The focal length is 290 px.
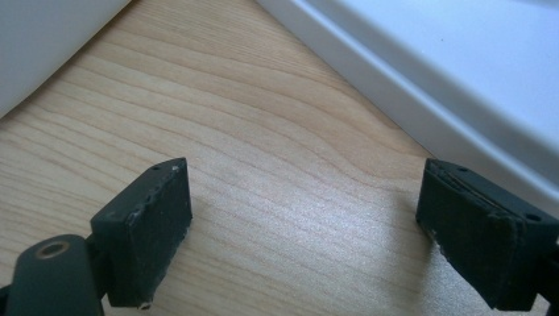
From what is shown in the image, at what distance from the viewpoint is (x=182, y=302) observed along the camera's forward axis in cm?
9.2

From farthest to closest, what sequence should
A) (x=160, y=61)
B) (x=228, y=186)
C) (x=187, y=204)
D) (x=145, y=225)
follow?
(x=160, y=61), (x=228, y=186), (x=187, y=204), (x=145, y=225)

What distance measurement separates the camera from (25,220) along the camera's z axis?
0.104 metres

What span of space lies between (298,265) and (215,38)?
0.118 metres

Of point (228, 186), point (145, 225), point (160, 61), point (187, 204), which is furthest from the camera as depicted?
point (160, 61)

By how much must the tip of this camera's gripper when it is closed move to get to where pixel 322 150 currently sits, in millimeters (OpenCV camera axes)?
(9, -9, 6)

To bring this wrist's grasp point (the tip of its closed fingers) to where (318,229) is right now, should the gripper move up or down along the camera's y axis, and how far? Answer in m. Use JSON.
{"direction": "down", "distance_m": 0.020}

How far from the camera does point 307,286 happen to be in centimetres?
9.5

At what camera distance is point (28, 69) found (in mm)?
118

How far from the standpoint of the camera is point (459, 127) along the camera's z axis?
10.3cm

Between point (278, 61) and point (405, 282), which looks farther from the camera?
point (278, 61)

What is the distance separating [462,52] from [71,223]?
0.156 metres

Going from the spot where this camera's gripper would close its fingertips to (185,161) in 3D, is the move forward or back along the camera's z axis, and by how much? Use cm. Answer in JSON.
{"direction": "back", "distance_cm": 2.7}

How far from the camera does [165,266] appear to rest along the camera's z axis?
0.239 ft

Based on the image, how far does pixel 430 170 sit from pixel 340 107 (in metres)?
0.055

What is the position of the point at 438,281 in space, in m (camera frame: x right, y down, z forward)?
(0.054, 0.042, 0.096)

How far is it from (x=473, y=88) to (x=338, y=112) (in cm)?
5.0

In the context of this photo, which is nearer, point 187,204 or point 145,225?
point 145,225

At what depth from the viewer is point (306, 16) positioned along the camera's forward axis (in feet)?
0.441

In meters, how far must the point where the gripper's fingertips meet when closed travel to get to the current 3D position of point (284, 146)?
0.015

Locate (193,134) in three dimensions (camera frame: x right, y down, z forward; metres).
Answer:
(-0.036, -0.010, 0.122)

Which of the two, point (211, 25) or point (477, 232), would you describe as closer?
point (477, 232)

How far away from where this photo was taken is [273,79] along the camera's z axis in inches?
5.34

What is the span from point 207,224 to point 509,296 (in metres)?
0.087

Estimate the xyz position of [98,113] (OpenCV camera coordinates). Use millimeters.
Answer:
(-80, -19, 126)

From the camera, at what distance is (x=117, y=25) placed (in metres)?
0.152

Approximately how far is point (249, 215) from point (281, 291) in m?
0.028
